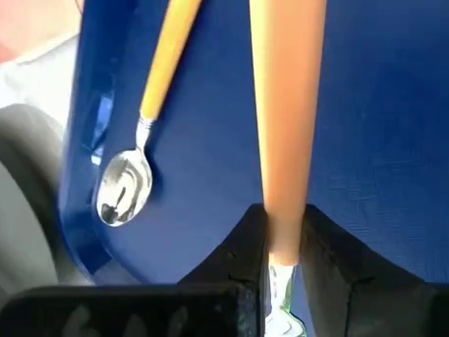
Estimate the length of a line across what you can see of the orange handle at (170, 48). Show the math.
Physical size ~ 1.2 cm
Endpoints: (158, 44), (181, 53)
Apparent size = sqrt((181 - 158)**2 + (53 - 44)**2) = 25 px
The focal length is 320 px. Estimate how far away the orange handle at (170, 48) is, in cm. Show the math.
Depth = focal length * physical size / apparent size = 320 * 1.2 / 25 = 15.4 cm
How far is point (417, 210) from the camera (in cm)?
14.0
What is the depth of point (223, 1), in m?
0.146
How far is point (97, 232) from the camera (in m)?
0.247
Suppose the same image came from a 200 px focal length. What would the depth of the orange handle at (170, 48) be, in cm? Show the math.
Depth = focal length * physical size / apparent size = 200 * 1.2 / 25 = 9.6 cm
